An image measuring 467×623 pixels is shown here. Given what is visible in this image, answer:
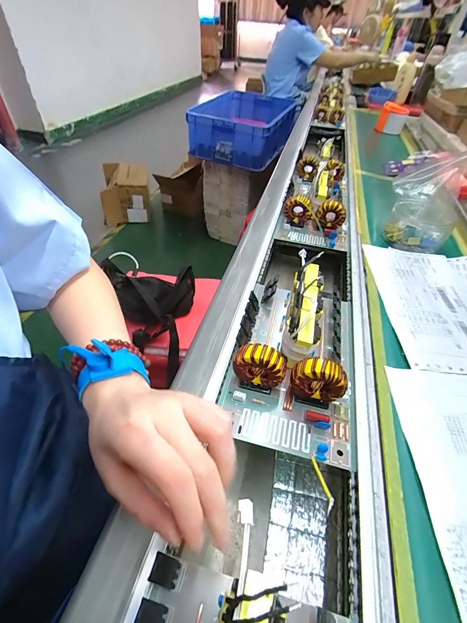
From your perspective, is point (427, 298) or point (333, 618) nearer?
point (333, 618)

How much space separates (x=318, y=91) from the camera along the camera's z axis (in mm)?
1609

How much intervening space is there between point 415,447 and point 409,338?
0.446ft

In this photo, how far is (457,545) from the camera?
219 millimetres

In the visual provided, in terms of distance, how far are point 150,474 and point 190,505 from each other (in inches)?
0.99

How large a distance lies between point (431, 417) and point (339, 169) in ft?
1.888

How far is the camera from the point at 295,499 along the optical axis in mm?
330

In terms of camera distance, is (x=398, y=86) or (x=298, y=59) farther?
(x=298, y=59)

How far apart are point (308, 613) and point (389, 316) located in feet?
0.994

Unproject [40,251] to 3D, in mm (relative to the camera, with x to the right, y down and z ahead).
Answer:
(-169, -53, 265)

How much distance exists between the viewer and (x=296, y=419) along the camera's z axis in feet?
0.962

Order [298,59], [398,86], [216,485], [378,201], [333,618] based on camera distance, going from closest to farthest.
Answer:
[216,485], [333,618], [378,201], [398,86], [298,59]

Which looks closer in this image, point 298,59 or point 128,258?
point 128,258

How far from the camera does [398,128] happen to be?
1.100 metres

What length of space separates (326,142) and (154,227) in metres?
1.695

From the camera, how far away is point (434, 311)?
39.7 centimetres

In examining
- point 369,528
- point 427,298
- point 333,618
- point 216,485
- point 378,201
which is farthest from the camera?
point 378,201

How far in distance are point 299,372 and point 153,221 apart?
2179 mm

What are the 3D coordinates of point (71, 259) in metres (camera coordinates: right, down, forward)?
(-0.156, -0.050, 0.292)

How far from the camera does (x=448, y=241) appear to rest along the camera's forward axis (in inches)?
20.23

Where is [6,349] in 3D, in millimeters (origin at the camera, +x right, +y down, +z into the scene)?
(-164, 27, 218)

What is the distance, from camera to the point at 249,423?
0.948 ft

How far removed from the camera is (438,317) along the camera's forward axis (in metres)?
0.387
